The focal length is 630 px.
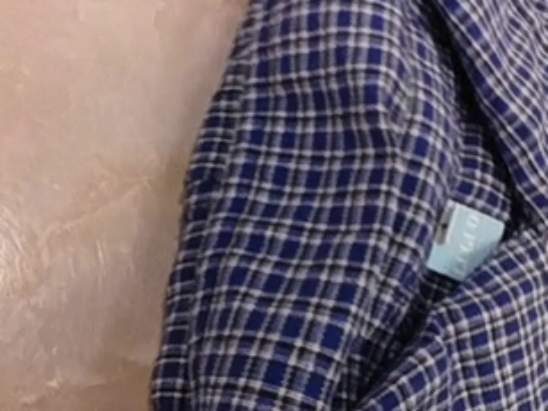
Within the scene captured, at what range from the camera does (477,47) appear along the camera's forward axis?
0.173 metres

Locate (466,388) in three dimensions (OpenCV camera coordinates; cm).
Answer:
(4.7, 4.4, 14.4)

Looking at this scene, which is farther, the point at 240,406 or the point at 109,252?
the point at 109,252

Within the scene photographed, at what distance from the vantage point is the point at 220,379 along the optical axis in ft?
0.425

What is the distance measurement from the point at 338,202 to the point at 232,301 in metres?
0.033

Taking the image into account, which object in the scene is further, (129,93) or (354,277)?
(129,93)

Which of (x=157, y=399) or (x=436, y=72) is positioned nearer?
(x=157, y=399)

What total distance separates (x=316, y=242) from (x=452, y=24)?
82 mm

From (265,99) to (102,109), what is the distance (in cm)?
4.3

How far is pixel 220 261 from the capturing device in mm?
144

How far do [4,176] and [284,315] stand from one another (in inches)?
3.01

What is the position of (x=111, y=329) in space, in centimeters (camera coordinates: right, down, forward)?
(-3.9, 2.9, 14.6)

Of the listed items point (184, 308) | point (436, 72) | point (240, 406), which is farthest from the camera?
point (436, 72)

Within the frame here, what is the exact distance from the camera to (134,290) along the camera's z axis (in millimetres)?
151

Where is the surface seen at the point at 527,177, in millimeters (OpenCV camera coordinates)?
(74, -9, 175)

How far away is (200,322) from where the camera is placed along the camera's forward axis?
13.9 cm

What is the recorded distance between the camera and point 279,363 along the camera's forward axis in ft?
0.423

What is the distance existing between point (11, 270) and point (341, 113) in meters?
0.087

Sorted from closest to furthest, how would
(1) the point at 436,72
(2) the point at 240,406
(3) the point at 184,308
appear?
1. (2) the point at 240,406
2. (3) the point at 184,308
3. (1) the point at 436,72

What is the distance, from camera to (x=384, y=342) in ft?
0.458

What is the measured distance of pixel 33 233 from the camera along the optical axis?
0.476 feet

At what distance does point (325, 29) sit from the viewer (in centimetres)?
15.5

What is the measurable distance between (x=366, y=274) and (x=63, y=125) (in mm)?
84
